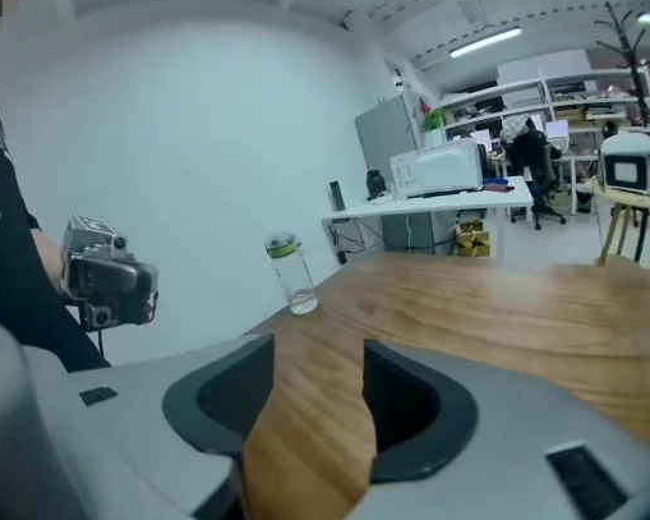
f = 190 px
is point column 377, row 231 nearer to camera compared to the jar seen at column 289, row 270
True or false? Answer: False
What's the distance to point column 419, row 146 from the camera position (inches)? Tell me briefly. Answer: In this image, the depth of point column 419, row 146 is roughly 47.0 in.
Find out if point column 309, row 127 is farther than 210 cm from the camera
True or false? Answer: False
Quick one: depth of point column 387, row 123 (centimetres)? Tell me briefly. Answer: Point column 387, row 123 sits 127.2 cm from the camera.
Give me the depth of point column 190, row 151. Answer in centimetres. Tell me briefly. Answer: The distance between the lens and point column 190, row 151 is 80.5 cm.
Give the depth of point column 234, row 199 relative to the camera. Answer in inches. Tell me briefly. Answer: From the lens, point column 234, row 199 is about 39.0 in away.
